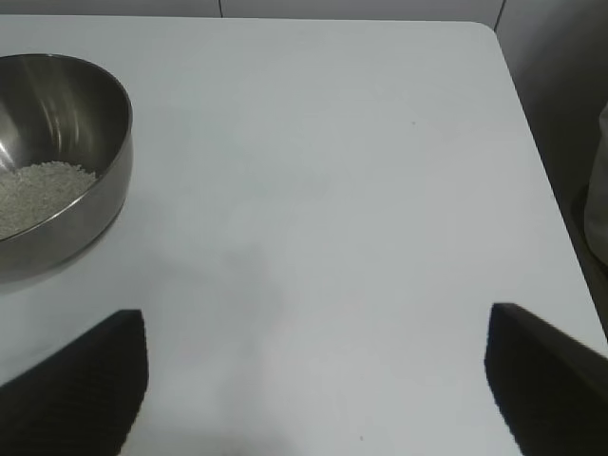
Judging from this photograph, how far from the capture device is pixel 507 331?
0.361 feet

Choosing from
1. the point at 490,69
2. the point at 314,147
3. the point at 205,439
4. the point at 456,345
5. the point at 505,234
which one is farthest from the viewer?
the point at 490,69

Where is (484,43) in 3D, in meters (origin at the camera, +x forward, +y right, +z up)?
(0.633, 0.228, 0.225)

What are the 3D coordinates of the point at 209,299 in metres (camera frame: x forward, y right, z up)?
(0.376, -0.075, -0.064)

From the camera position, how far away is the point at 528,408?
0.10 meters

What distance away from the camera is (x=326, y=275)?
392 millimetres

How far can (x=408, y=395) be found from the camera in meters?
0.33

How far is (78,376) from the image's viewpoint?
3.55 inches

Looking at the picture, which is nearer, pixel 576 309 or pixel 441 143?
pixel 576 309

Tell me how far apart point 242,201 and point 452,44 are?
0.37m

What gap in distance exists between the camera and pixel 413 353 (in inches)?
13.77

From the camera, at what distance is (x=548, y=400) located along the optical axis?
0.312 feet

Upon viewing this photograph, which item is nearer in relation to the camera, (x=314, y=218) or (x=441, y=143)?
(x=314, y=218)

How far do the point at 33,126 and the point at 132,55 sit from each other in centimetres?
18.5

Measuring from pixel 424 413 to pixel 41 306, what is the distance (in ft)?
0.94

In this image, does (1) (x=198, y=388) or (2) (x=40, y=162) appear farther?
(2) (x=40, y=162)

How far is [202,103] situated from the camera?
54.0cm

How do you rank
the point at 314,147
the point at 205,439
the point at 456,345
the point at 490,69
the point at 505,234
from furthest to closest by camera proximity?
1. the point at 490,69
2. the point at 314,147
3. the point at 505,234
4. the point at 456,345
5. the point at 205,439

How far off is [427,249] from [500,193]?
103mm

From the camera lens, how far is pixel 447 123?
0.52 meters

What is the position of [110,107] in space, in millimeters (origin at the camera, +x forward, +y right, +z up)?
(422, -169, 94)

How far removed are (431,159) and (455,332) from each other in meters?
0.19

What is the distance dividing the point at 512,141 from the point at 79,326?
1.431 ft
